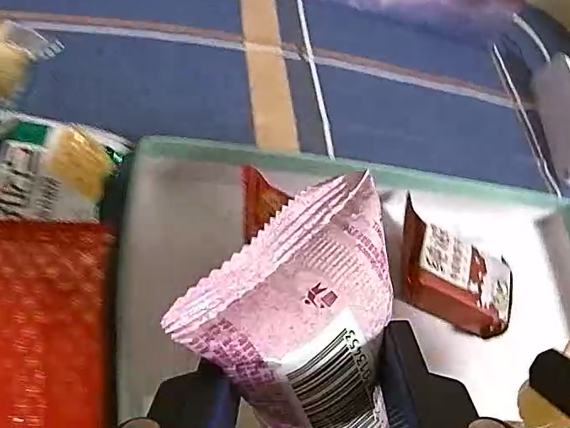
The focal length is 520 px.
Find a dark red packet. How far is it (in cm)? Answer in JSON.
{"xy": [457, 278], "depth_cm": 26.1}
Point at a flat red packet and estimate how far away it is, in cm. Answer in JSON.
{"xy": [31, 333], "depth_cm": 17.1}
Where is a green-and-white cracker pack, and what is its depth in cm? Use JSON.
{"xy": [40, 179], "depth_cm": 19.7}
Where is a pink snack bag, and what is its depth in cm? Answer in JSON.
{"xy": [301, 307], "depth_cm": 10.4}
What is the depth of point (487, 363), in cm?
27.4
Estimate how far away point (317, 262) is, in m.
0.111
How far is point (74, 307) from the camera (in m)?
0.182
